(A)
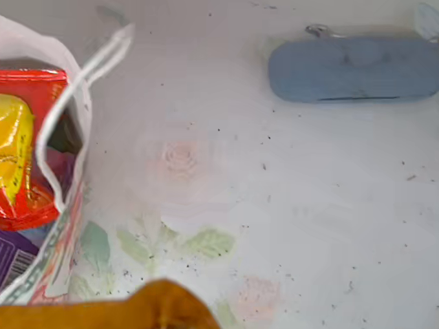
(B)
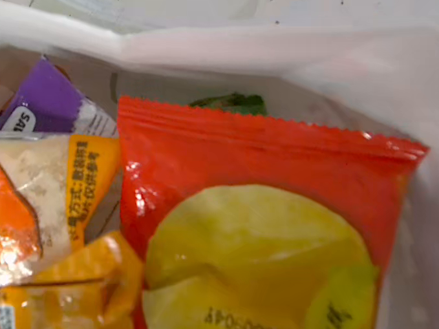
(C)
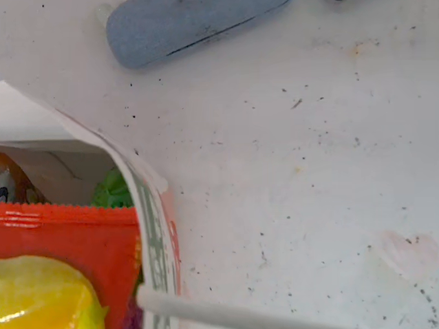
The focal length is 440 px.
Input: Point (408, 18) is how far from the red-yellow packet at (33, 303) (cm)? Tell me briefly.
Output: It's about 36.8cm.
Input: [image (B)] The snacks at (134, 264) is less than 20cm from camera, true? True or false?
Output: true
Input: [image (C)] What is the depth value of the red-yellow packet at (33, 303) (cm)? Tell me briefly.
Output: The depth is 13.4cm.
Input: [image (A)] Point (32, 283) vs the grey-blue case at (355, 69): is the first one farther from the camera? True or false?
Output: false
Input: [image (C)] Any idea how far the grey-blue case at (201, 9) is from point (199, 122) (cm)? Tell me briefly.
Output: Straight line: 8.9cm.
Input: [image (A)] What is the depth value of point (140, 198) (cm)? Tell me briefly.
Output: Around 46.9cm.
